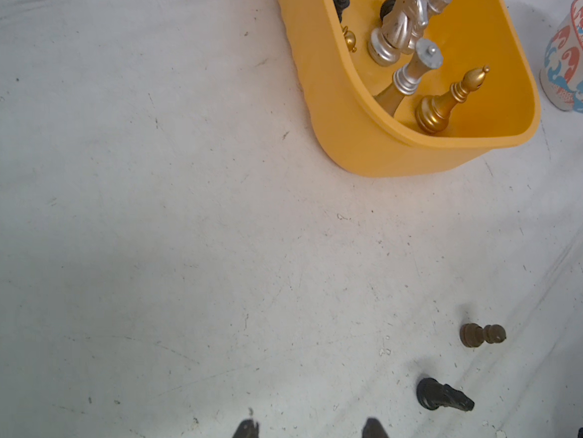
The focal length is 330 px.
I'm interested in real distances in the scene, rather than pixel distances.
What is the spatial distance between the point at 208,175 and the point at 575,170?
38.3 cm

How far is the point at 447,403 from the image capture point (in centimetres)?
18.5

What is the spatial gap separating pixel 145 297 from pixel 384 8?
0.891 feet

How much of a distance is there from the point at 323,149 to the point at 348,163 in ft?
0.062

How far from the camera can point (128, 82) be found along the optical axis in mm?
192

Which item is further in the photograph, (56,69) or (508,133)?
(508,133)

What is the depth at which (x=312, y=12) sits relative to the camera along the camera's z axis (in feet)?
0.647

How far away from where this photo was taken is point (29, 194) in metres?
0.158

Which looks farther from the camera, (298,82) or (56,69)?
(298,82)

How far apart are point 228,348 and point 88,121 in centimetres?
12.9

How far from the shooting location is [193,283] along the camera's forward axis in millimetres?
172

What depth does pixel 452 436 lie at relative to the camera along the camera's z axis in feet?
0.654

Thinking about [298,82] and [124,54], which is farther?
[298,82]

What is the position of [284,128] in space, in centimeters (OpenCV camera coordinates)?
(-0.4, -5.4, 22.2)

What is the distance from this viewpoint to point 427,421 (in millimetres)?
196

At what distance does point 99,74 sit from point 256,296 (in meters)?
0.139

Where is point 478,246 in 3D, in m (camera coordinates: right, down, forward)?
(0.148, 0.021, 0.259)

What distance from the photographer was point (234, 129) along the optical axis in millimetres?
208

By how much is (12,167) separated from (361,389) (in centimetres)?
20.4

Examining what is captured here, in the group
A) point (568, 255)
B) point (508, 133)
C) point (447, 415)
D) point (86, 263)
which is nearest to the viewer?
point (86, 263)

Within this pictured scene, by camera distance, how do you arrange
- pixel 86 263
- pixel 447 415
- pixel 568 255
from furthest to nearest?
pixel 568 255, pixel 447 415, pixel 86 263

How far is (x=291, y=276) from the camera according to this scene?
0.631 ft

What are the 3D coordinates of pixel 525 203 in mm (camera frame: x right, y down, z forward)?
(213, -13, 300)
